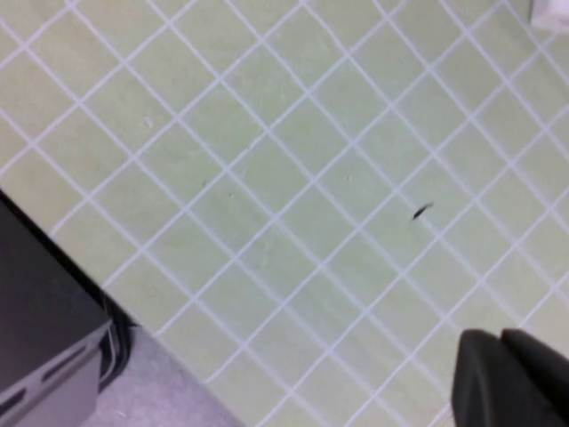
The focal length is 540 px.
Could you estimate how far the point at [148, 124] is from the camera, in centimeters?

The point at [148, 124] appears at a camera distance of 36.2 centimetres.

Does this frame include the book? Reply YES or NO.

NO

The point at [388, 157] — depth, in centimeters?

The distance from the camera to the point at [388, 157] is 39.5 centimetres.

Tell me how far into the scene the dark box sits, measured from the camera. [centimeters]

Measured from the camera, the dark box is 77.1 centimetres away.

